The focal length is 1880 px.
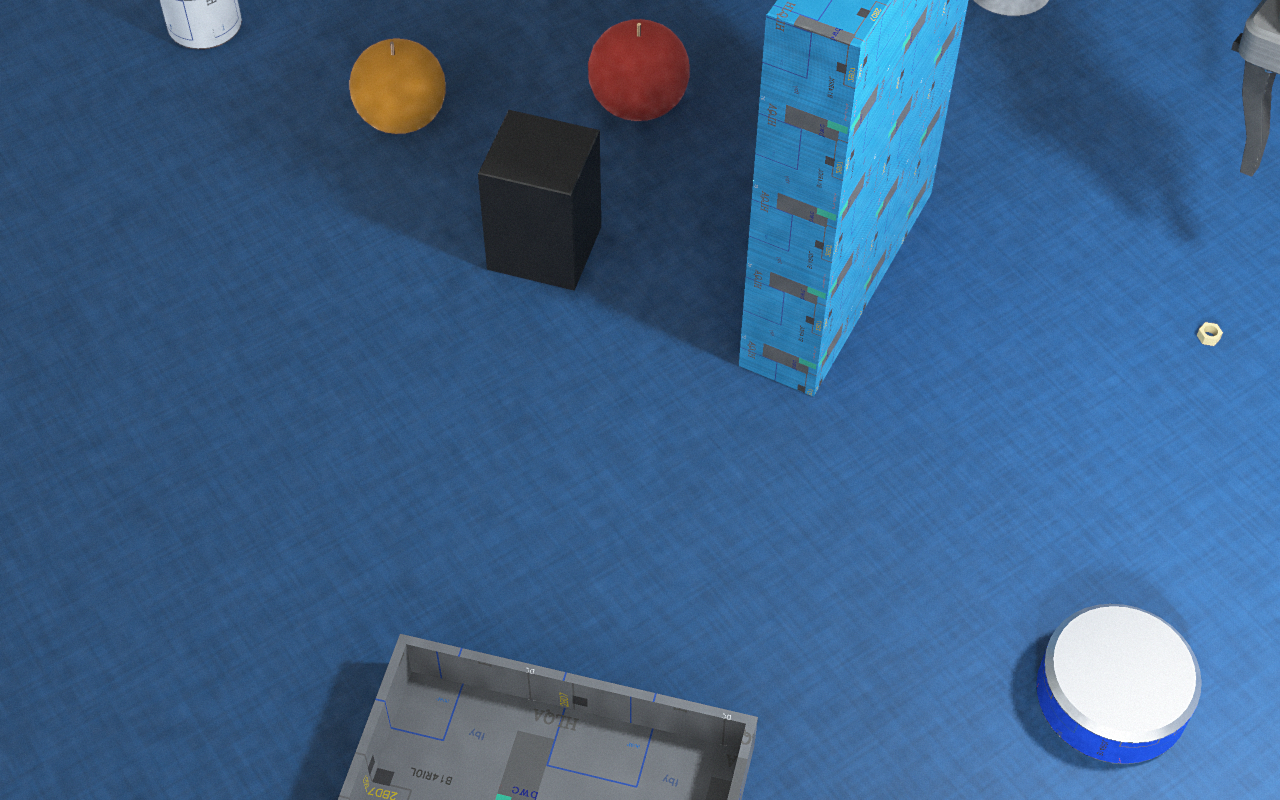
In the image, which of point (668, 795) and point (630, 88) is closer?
point (668, 795)

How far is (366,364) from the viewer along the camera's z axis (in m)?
1.191

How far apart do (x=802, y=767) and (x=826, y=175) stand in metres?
0.323

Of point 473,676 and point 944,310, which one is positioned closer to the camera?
point 473,676

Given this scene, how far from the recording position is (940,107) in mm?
1188

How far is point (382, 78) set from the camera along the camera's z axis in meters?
1.262

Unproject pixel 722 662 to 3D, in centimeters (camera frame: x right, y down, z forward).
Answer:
(4.7, 14.9, 106.8)

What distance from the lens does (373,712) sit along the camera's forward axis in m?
1.010

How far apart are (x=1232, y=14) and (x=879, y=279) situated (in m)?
0.381

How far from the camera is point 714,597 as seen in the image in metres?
1.093

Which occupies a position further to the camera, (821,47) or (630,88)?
(630,88)

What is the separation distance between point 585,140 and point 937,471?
0.983 ft

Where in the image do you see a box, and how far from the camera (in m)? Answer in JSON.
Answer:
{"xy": [839, 168], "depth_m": 1.010}

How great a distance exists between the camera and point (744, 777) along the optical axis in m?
1.002

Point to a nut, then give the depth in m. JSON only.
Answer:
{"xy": [1212, 330], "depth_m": 1.207}

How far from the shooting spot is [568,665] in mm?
1067

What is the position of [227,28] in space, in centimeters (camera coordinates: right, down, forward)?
(-29.6, -26.6, 134.8)

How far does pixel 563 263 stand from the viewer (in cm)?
120.7

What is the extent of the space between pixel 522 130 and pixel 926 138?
254 millimetres
